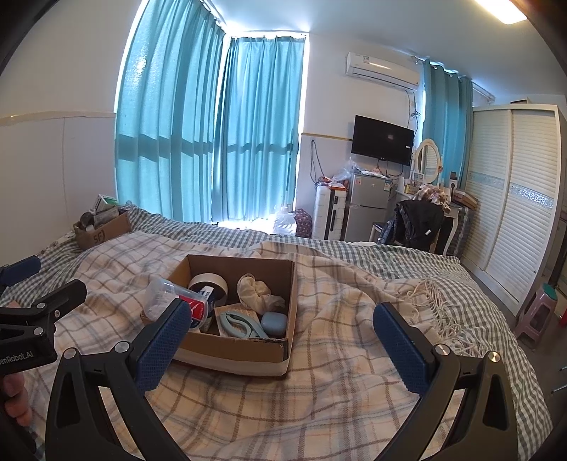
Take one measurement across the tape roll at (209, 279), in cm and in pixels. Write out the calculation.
Physical size ≈ 7.3 cm
Edge pixels: (195, 276), (227, 297)
Size in the image = √((227 − 195)² + (297 − 276)²) = 38 px
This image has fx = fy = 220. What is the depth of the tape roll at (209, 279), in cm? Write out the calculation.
Depth = focal length × physical size ÷ size in the image = 220 × 7.3 ÷ 38 = 42.3 cm
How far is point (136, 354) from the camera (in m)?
0.058
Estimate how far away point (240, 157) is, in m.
2.383
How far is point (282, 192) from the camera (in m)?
2.526
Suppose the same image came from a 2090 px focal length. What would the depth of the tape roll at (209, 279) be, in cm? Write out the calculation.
Depth = focal length × physical size ÷ size in the image = 2090 × 7.3 ÷ 38 = 401.5 cm
